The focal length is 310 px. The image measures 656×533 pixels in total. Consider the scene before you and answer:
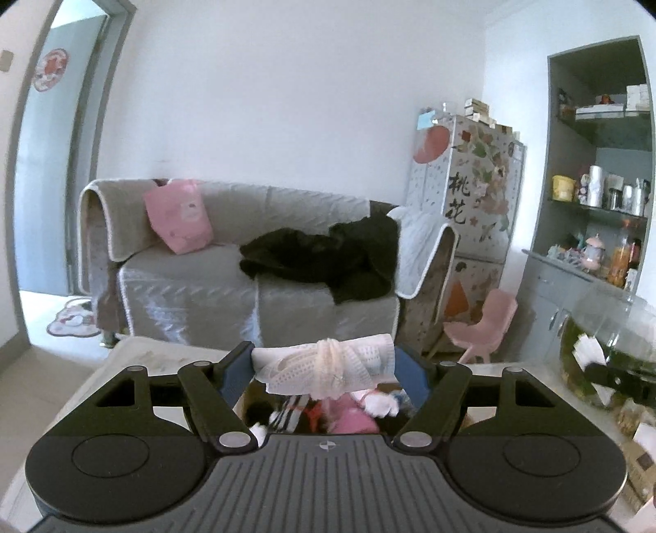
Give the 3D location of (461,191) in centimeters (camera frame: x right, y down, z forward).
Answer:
(64.6, -41.9, 135.2)

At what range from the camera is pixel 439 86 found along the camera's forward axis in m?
1.642

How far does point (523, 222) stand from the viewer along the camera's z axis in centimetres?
138.9

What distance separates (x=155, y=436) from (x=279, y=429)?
0.932 feet

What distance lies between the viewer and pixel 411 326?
129.4 cm

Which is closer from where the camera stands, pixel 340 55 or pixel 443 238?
pixel 443 238

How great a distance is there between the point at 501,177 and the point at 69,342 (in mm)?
2358

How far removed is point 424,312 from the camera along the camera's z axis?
4.224 feet

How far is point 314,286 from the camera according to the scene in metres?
1.219

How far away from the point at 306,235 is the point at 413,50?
1.471m

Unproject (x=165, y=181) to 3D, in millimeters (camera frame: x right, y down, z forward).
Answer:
(-866, -512, 1417)

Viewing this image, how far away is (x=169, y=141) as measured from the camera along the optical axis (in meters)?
1.479

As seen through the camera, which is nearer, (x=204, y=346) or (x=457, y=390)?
(x=457, y=390)

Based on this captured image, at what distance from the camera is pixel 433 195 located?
4.824 ft

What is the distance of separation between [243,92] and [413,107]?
41.03 inches

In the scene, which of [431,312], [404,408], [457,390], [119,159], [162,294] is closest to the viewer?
[457,390]

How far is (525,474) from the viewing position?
0.041 m

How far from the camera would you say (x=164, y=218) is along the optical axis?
1.275 meters

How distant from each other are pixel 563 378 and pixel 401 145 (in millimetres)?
1595

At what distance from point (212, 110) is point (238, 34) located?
0.530m

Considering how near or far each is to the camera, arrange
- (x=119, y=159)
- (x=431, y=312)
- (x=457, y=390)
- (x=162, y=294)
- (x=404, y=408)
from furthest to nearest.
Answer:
(x=119, y=159), (x=431, y=312), (x=162, y=294), (x=404, y=408), (x=457, y=390)

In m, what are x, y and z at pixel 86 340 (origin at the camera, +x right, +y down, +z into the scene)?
(-1.211, 0.314, 1.158)

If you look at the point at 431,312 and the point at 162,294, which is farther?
the point at 431,312
